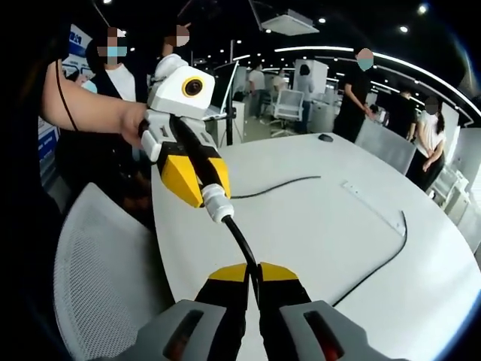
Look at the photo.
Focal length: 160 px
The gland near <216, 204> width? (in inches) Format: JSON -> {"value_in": 0.7}
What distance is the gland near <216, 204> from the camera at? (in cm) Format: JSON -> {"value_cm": 11.9}
